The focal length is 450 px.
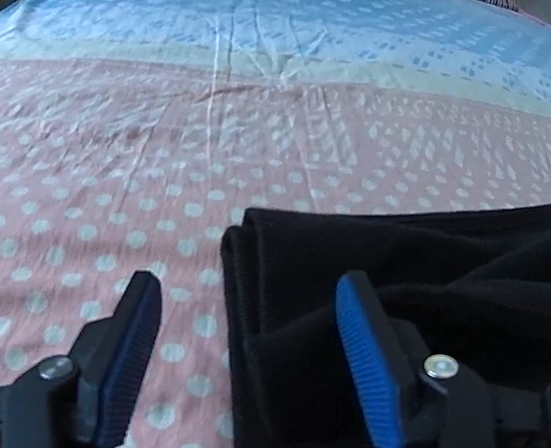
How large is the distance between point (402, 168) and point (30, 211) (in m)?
0.247

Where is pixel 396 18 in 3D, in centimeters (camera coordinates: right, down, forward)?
(24.0, -38.9, 77.1)

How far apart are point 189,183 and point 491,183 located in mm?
230

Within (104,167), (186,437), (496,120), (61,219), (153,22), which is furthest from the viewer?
(153,22)

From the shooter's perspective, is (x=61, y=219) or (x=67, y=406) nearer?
(x=67, y=406)

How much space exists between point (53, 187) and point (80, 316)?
9.2cm

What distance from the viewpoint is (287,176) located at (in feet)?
0.923

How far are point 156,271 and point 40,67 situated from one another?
28.2cm

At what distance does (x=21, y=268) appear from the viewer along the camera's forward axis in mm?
181

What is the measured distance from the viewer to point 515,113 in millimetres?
451

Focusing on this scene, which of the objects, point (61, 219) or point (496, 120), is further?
point (496, 120)

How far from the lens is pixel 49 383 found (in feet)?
0.226

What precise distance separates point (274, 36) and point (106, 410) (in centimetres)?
52.3

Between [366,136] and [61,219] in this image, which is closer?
[61,219]

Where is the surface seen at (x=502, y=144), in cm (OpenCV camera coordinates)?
(21.8, -6.9, 38.0)

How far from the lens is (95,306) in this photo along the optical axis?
17.9 centimetres

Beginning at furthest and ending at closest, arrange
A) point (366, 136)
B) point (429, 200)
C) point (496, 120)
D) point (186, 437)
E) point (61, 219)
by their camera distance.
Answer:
point (496, 120)
point (366, 136)
point (429, 200)
point (61, 219)
point (186, 437)

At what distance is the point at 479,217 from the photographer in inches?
9.15

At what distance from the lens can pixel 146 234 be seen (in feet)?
0.707

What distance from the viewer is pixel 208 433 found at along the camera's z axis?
147 millimetres

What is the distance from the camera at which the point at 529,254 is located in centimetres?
19.6

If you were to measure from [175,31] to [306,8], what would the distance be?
1.087 ft

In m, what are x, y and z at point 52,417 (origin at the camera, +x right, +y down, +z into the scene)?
(-0.036, 0.033, 0.062)
